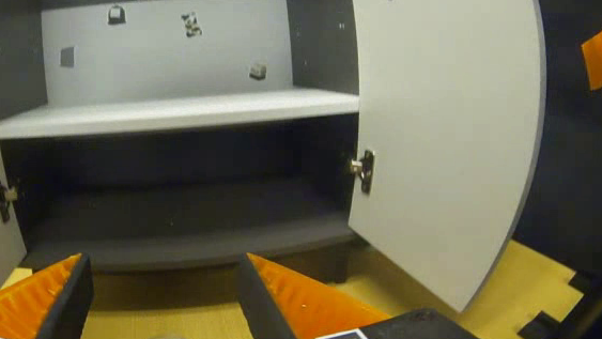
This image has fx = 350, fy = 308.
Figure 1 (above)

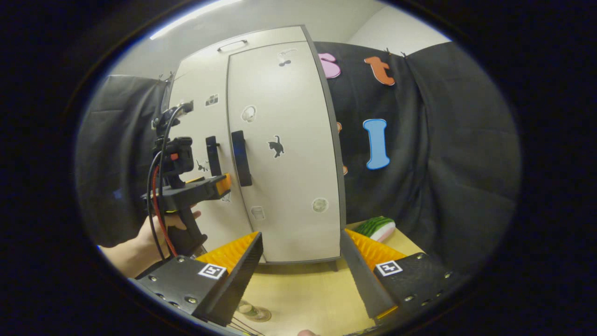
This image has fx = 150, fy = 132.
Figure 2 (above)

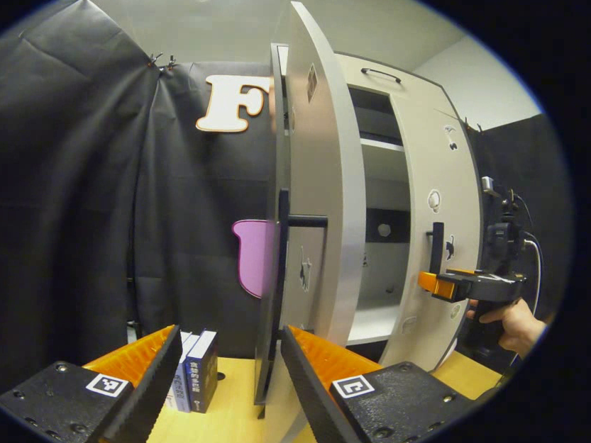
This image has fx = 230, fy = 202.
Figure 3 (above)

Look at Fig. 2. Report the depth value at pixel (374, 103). 25.6 inches
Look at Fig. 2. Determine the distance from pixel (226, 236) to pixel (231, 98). 18.9 inches
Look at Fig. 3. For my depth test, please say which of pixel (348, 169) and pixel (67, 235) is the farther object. pixel (67, 235)
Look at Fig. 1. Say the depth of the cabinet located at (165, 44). 21.5 inches
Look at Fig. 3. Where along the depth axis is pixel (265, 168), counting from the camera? 26.9 inches
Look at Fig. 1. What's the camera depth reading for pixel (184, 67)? 22.7 inches
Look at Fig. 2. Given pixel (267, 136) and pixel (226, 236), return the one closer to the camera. pixel (267, 136)
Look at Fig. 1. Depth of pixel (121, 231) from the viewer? 16.6 inches
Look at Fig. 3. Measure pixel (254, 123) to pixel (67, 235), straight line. 25.9 inches
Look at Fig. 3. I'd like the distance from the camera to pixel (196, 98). 25.0 inches
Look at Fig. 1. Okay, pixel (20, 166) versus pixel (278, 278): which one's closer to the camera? pixel (278, 278)
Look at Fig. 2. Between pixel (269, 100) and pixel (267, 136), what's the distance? 4.2 inches
